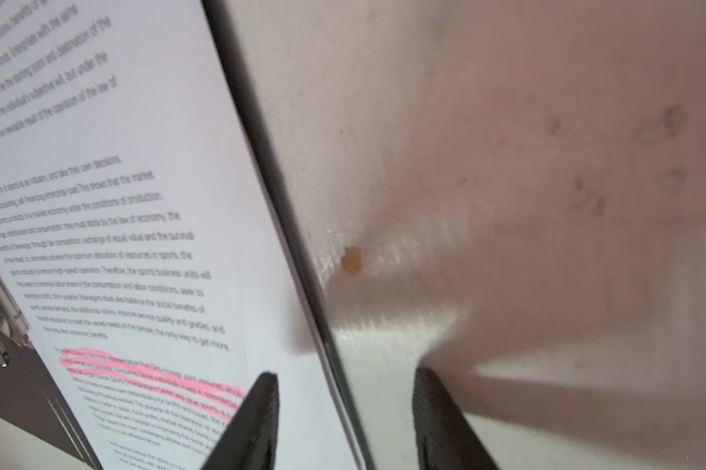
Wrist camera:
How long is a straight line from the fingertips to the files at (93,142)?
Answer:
Right now, the files at (93,142) is 103 millimeters from the gripper tips.
